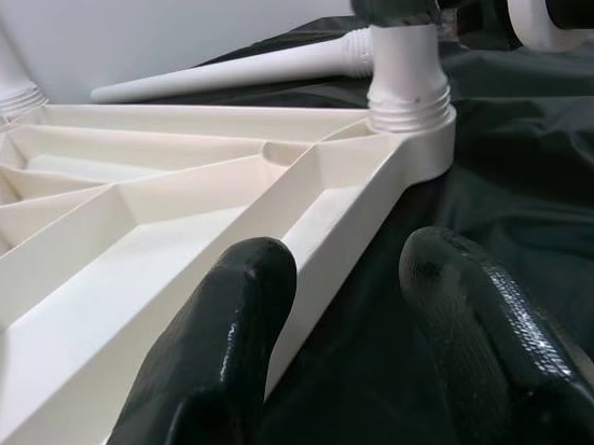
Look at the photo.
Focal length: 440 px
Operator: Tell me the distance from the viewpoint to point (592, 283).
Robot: about 6.7 in
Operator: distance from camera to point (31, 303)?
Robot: about 8.8 in
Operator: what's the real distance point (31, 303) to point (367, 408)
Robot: about 7.2 in
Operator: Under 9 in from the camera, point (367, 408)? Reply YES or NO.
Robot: YES
